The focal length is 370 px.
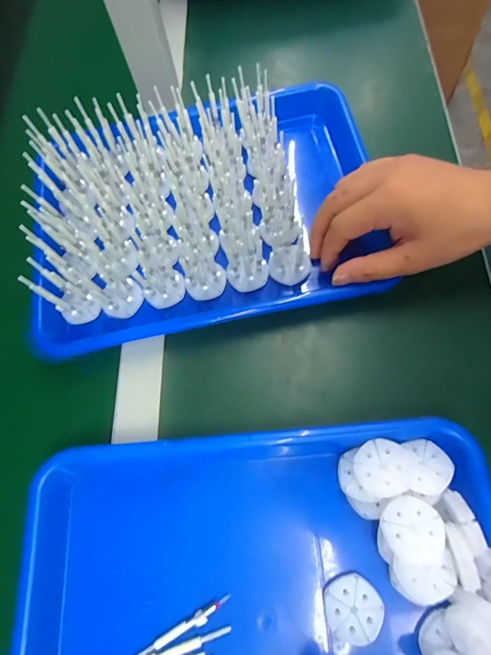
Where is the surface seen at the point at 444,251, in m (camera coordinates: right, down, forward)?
(0.148, -0.057, 0.274)

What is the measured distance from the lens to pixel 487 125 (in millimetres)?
1214

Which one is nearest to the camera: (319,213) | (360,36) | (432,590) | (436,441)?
(432,590)

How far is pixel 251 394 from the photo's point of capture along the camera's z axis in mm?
331

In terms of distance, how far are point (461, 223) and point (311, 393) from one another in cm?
17.7

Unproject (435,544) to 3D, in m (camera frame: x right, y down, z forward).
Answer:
(0.122, 0.139, 0.236)

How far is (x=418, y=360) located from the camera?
0.317 metres

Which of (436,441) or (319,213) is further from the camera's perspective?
(319,213)

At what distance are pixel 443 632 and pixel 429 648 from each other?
13 mm

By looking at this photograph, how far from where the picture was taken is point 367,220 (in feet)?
0.909

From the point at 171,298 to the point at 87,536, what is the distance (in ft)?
0.664

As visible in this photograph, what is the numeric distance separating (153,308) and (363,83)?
1.463 ft

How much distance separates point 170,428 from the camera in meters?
0.315

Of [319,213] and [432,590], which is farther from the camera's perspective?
[319,213]

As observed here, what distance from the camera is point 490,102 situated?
1.268m

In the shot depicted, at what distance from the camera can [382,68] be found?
0.494 meters

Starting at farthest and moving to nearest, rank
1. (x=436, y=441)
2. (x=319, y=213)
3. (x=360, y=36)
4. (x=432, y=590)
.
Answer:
(x=360, y=36), (x=319, y=213), (x=436, y=441), (x=432, y=590)

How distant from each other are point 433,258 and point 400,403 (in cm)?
12.2

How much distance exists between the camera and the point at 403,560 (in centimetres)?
23.4

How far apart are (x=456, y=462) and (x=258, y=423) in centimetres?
15.3

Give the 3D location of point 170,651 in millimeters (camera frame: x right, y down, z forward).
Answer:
(-52, 223, 253)

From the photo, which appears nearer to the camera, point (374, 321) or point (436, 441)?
point (436, 441)

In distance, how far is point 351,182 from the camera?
295mm
